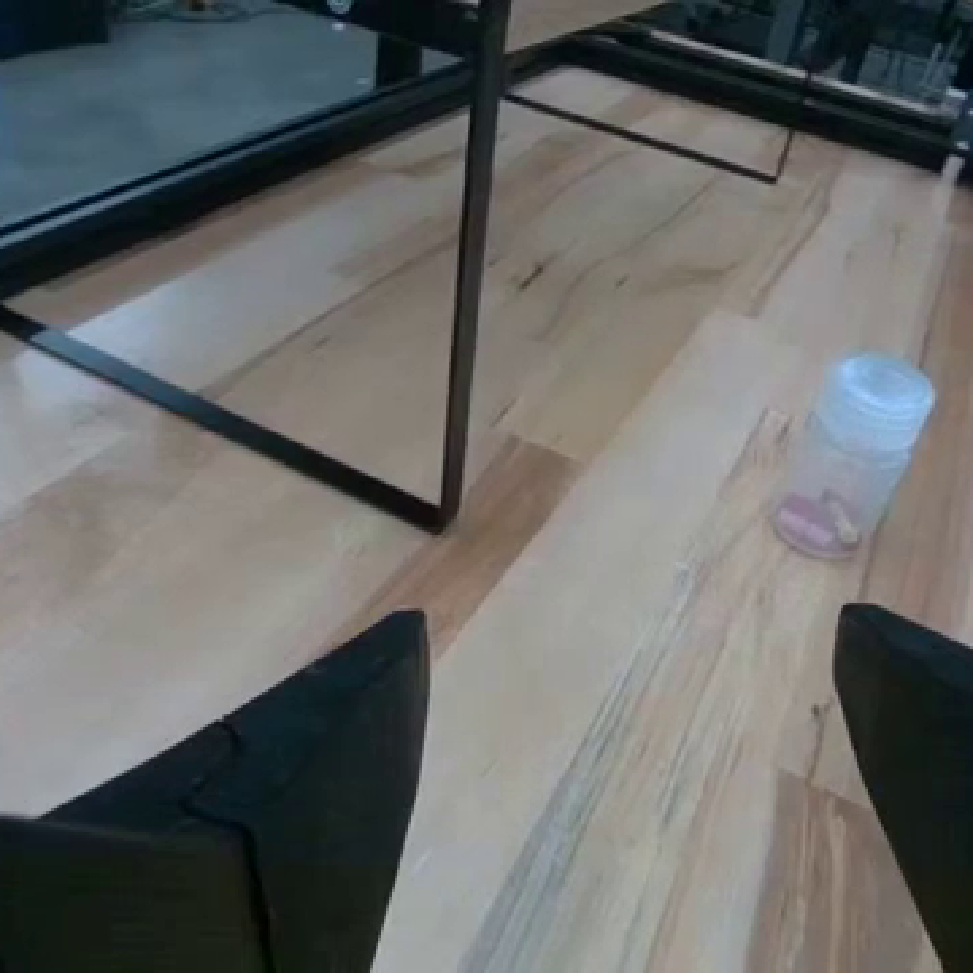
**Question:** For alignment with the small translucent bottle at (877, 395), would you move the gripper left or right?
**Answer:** Should be right.

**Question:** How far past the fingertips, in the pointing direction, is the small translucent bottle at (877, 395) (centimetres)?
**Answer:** Close to 15.9 cm.

